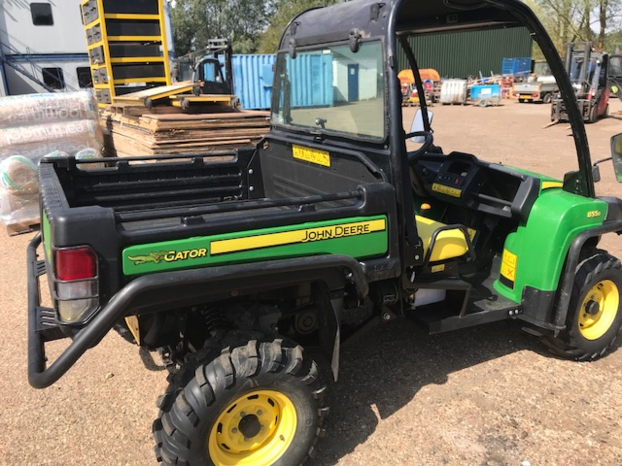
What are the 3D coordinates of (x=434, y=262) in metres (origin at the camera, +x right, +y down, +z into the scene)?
(0.71, 0.17, 3.06)

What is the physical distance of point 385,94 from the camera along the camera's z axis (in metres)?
2.72

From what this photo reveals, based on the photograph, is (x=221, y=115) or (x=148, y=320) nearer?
(x=148, y=320)

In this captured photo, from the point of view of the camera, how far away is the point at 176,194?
3.72 metres

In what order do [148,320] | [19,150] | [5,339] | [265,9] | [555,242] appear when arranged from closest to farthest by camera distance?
1. [148,320]
2. [555,242]
3. [5,339]
4. [19,150]
5. [265,9]

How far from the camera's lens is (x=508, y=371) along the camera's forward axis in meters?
3.50

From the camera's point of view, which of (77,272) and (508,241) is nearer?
(77,272)

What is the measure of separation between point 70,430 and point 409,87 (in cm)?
600

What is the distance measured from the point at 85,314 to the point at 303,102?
6.53 ft

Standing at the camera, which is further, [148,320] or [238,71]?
[238,71]

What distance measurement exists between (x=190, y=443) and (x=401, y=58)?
3.00 m

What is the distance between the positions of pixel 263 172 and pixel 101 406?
6.20ft

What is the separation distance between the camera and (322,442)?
2.88 metres

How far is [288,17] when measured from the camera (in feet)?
133

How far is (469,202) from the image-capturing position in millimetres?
3672

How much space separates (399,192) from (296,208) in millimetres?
530

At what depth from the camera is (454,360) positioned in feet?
11.9

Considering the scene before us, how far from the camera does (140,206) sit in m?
3.61

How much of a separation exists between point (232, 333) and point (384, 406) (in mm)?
1145

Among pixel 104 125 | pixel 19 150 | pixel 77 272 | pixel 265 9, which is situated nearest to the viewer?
pixel 77 272

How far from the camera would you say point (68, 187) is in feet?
11.1

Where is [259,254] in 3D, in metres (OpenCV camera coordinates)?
(-0.23, 0.10, 2.40)

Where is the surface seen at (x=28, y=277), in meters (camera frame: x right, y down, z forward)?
(-1.61, 0.26, 3.05)
